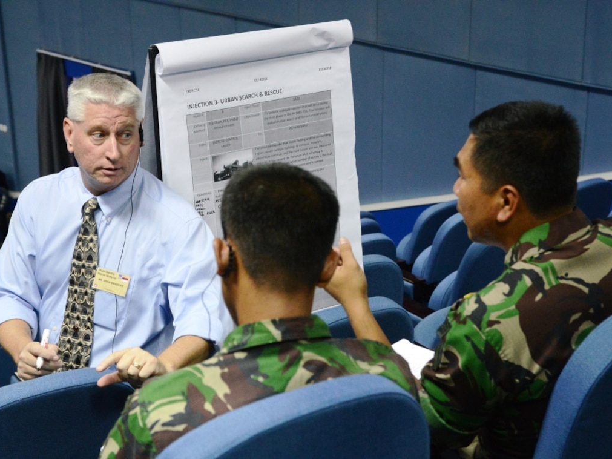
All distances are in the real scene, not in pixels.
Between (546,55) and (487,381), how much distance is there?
4.08 meters

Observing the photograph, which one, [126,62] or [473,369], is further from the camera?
[126,62]

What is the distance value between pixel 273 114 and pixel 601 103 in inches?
129

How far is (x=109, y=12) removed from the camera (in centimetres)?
813

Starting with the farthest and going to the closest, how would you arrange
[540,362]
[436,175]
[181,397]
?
1. [436,175]
2. [540,362]
3. [181,397]

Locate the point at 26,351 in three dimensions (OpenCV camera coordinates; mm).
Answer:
(-755, 330, 1903)

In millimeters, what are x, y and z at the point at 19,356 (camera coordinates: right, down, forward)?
(-810, 358, 1987)

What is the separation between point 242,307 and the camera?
4.05ft

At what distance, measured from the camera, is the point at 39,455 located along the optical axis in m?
1.52

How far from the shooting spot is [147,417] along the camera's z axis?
1117mm

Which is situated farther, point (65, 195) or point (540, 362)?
point (65, 195)

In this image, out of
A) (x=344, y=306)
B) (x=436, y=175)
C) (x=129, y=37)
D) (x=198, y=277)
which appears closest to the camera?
(x=344, y=306)

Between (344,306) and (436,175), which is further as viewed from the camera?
(436,175)

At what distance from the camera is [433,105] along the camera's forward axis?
585 cm

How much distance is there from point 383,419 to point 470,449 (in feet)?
2.02

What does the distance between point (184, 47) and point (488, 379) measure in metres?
1.24

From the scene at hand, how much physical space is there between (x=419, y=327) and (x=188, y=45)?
114 centimetres

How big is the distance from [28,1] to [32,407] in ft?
29.1

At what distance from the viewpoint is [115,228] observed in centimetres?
210

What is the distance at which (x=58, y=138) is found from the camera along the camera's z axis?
29.9 feet

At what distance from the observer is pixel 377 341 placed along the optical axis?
1367 mm

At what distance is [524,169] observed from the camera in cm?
147

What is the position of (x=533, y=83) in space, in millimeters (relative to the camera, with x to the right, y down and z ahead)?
(1622, -1042, 5053)
